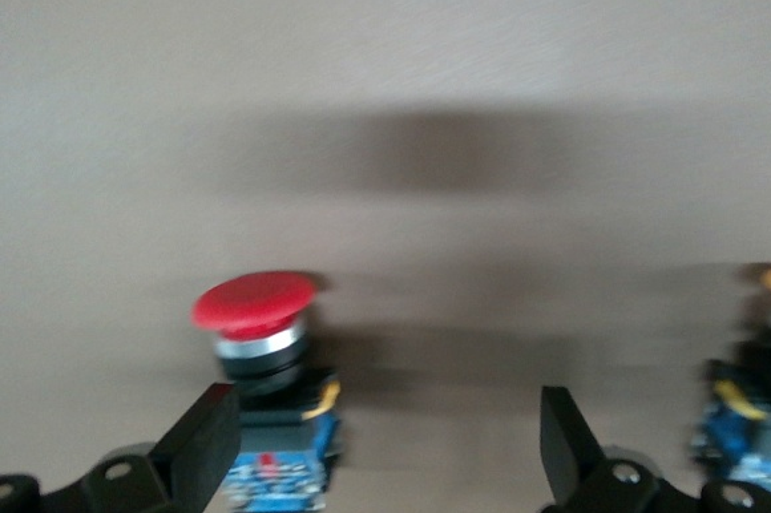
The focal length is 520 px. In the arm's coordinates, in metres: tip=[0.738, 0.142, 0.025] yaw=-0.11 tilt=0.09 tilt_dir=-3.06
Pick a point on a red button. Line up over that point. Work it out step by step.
Red button: at (255, 310)
Going straight down, the gripper lands at: (406, 362)
Gap right in the image ≈ -0.044 m
Gap up in the image ≈ 0.028 m
Image right, in the arm's axes = (cos(yaw), sin(yaw)) = (cos(-0.11), sin(-0.11)) = (0.994, -0.110)
Image up, in the arm's axes = (-sin(yaw), cos(yaw)) = (0.110, 0.994)
Move = gap right × image right + gap up × image up = -0.044 × (0.994, -0.110) + 0.028 × (0.110, 0.994) = (-0.041, 0.033) m
New position = tip + move = (0.738, 0.142) + (-0.041, 0.033) = (0.697, 0.175) m
Distance to move = √((-0.041)² + 0.033²) = 0.053 m
Lined up already (within 0.02 m)? 0.053 ≥ 0.02, so no
